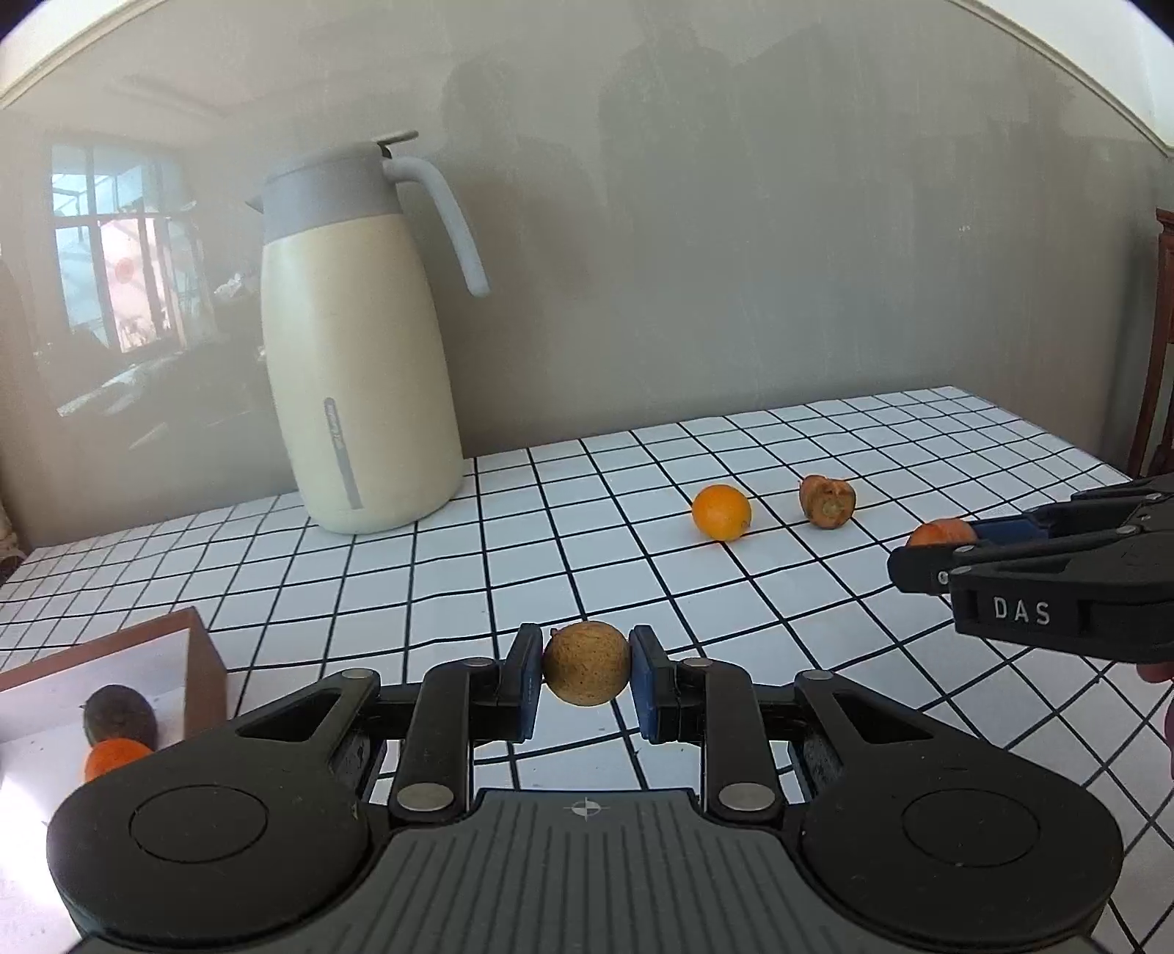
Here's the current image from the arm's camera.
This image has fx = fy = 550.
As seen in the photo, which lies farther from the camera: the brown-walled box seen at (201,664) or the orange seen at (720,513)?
orange

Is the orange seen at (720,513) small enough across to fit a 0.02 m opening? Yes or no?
no

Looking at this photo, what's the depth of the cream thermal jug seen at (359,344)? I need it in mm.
315

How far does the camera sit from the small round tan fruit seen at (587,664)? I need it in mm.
128

